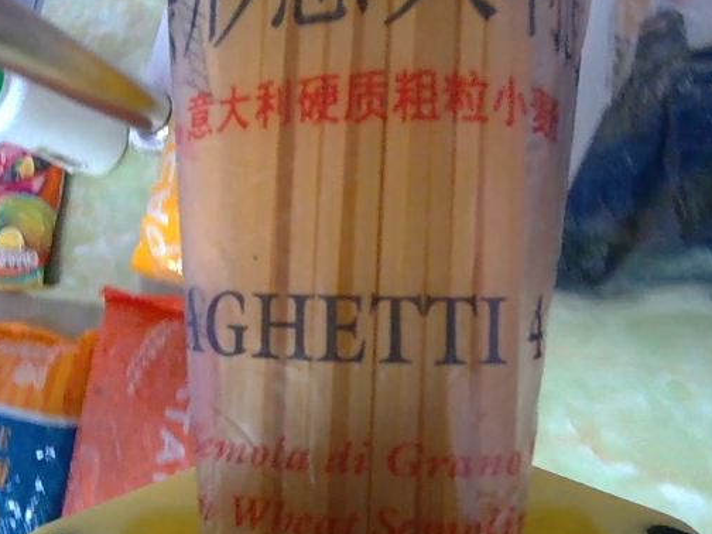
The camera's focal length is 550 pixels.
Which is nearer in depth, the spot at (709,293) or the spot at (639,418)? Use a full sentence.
Looking at the spot at (709,293) and the spot at (639,418), the camera sits closer to the spot at (709,293).
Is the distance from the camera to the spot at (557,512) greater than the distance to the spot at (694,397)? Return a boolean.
False
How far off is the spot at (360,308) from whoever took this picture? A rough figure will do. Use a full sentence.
The z-distance from the camera to the spot at (360,308) is 58 millimeters.
